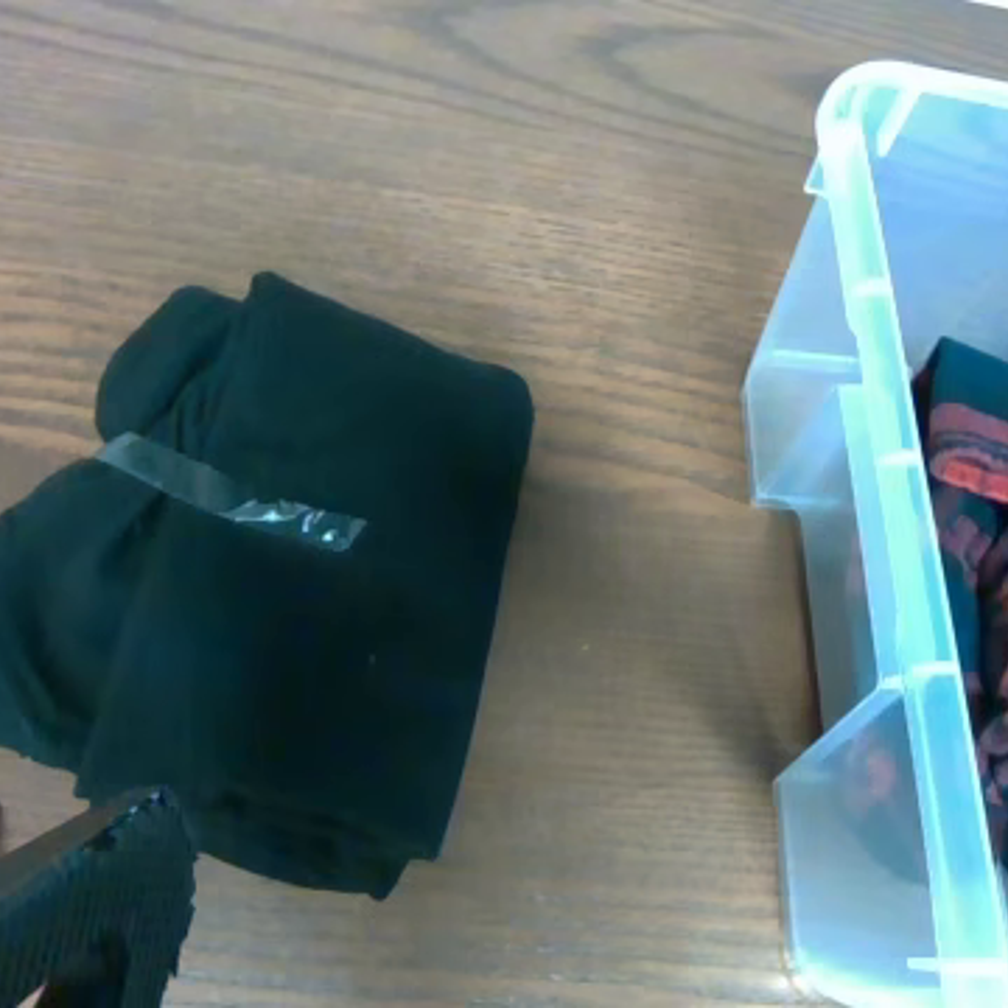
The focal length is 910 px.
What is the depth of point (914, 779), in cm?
19.0
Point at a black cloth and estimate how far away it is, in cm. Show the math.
Location: (228, 662)
Edges: (43, 484), (482, 662)
Span in pixels = sqrt((482 - 43)**2 + (662 - 484)**2) = 474 px
Actual span ~ 13.6 cm
Distance = focal length * actual span / span in pixels = 910 * 13.6 / 474 = 26.1 cm
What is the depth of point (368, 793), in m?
0.245
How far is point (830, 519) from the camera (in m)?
0.357
